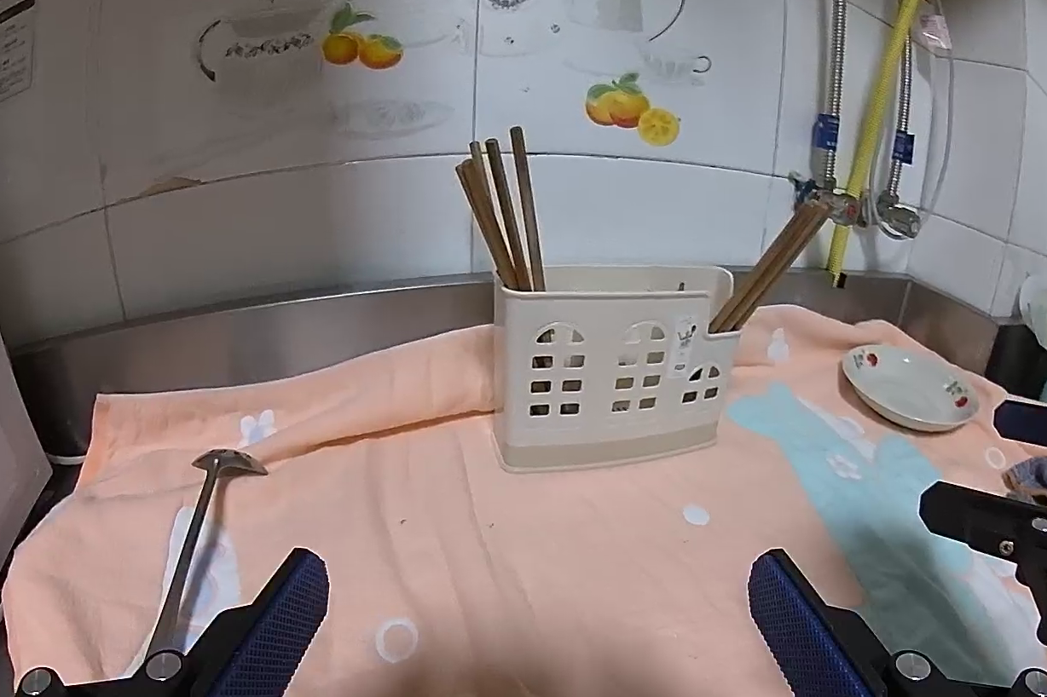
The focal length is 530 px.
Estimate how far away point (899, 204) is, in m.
0.57
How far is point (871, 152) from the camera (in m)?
0.48
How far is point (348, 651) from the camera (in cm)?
24.9
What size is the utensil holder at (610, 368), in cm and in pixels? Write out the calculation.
True size ≈ 15.4 cm
Edges: (617, 267), (617, 463)
Size in pixels = 463 - 267 = 196 px
